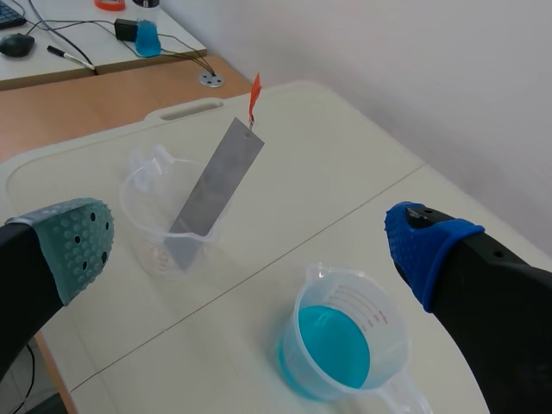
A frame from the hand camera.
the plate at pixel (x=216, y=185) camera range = 30.0 cm.
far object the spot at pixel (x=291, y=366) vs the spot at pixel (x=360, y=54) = The spot at pixel (x=360, y=54).
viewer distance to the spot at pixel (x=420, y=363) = 33.2 cm.
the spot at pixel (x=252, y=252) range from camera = 37.0 cm.
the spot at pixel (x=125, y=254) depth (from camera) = 33.8 cm.
